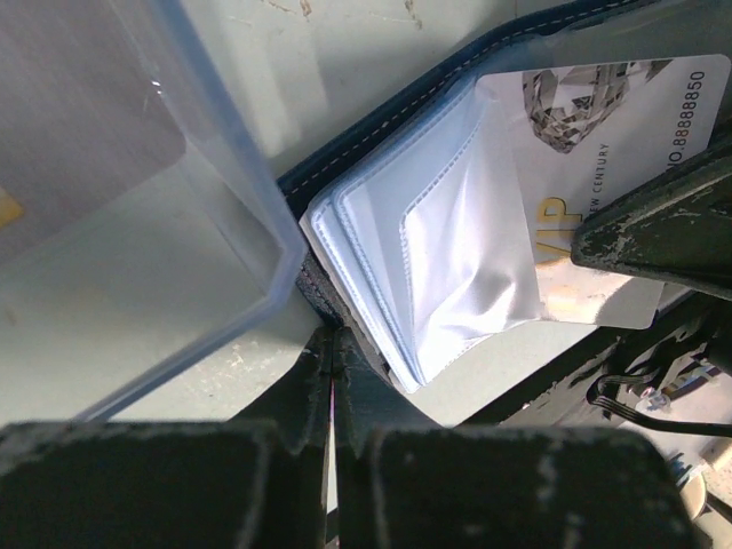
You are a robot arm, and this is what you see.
Ranking the surface at <278, 174> and the surface at <8, 191> by depth, the farther comes out as the surface at <278, 174>.
The surface at <566, 183> sits 137 millimeters from the camera.
Relative to the camera, the surface at <359, 321> sits at a depth of 140 millimeters.
Straight-line distance, the surface at <566, 183> to the surface at <567, 416>: 209 millimeters.
The surface at <72, 272> lies at roughly 99 millimeters from the camera.
In this photo, of the surface at <567, 416> and the surface at <52, 284>, the more distant one is the surface at <567, 416>.
